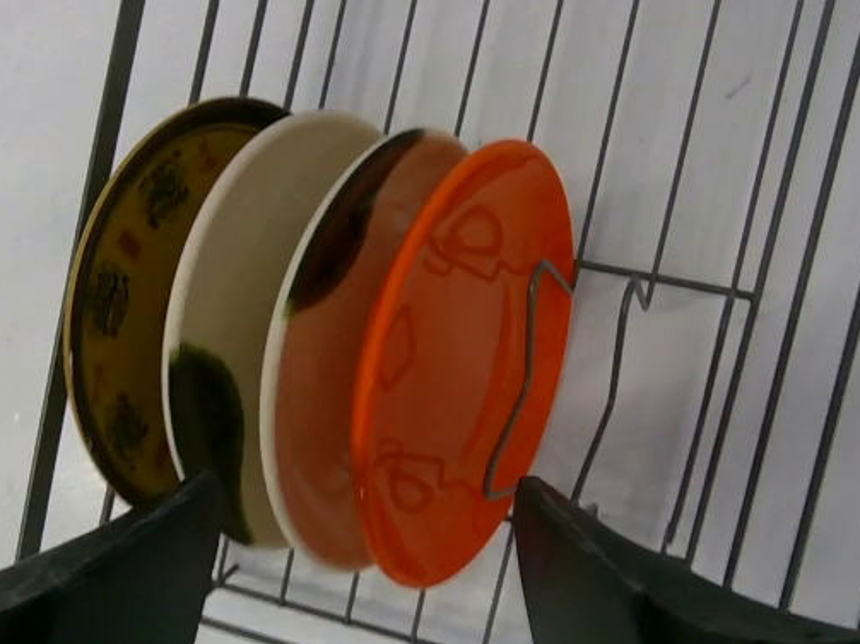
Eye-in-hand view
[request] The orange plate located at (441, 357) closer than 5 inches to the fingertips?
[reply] yes
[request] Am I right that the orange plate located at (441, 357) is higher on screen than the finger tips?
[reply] yes
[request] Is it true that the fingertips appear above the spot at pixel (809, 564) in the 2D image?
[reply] yes
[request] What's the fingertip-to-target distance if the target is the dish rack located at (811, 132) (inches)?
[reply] 10.1
